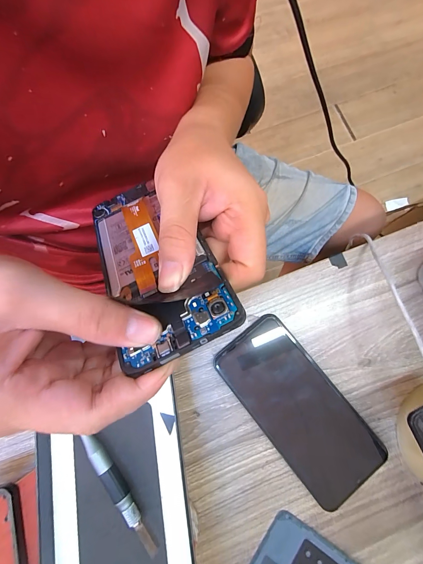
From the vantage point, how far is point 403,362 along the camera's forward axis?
25.7 centimetres

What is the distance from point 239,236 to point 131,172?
0.531 feet

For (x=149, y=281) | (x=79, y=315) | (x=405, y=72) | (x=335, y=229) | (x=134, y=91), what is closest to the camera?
(x=79, y=315)

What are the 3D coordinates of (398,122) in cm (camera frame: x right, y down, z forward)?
(81.4, -69.2, 117.2)

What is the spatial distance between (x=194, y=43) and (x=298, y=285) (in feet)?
0.76

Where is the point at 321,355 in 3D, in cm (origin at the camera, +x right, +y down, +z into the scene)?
(10.5, 7.0, 26.2)

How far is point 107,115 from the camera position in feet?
0.72

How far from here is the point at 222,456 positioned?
0.811ft

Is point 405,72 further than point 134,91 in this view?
Yes

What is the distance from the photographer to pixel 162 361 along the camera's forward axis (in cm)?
14.6

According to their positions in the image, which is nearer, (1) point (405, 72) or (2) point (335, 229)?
(2) point (335, 229)

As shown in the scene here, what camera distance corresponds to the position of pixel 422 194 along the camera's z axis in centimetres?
107.8

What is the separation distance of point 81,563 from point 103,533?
2.5 cm

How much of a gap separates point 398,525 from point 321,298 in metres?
0.20

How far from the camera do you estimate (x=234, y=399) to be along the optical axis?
255mm

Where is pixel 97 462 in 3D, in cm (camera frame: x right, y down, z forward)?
(-8.1, 12.9, 19.6)

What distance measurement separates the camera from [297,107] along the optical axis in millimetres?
1137

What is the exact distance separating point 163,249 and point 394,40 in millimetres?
1809

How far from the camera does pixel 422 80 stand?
1258 mm

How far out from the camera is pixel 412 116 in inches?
46.15

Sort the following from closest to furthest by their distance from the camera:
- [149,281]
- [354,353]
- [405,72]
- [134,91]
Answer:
1. [149,281]
2. [134,91]
3. [354,353]
4. [405,72]

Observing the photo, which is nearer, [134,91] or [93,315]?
[93,315]

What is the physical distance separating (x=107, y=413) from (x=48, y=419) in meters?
0.03
